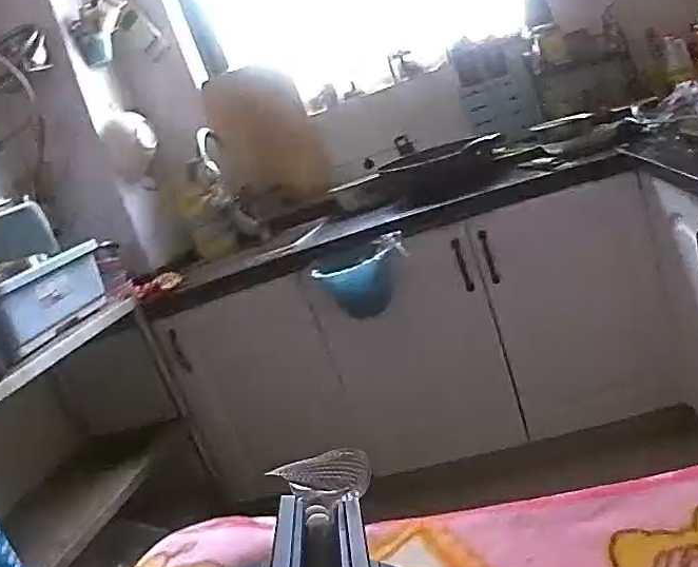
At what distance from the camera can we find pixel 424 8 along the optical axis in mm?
1918

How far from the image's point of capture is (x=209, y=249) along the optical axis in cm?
204.7

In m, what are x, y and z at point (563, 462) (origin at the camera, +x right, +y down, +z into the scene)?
(0.518, 0.416, 1.447)

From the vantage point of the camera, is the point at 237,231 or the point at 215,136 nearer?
the point at 215,136

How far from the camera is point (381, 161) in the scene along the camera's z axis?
78.29 inches

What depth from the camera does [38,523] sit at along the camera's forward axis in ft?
4.197

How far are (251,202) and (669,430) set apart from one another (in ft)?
4.439

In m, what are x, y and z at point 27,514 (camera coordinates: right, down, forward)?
(-0.778, 0.545, 1.354)

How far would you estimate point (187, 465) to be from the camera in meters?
1.664

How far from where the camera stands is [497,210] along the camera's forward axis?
1407mm

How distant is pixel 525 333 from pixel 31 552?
1206 millimetres

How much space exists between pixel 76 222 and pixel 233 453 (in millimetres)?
858

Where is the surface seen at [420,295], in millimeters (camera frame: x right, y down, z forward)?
(164, 27, 1492)

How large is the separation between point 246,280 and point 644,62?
128.3 cm

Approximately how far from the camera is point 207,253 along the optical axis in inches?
80.78

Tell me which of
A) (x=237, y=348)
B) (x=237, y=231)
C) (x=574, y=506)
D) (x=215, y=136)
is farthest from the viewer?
(x=237, y=231)

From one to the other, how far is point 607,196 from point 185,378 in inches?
45.35

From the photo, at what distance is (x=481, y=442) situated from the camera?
1576 mm

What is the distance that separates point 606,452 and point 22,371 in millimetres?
1304

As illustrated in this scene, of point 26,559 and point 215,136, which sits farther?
point 215,136

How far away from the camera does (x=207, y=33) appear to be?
6.869 feet

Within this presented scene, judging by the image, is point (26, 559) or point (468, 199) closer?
point (26, 559)

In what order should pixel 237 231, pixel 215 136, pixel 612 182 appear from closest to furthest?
pixel 612 182 → pixel 215 136 → pixel 237 231
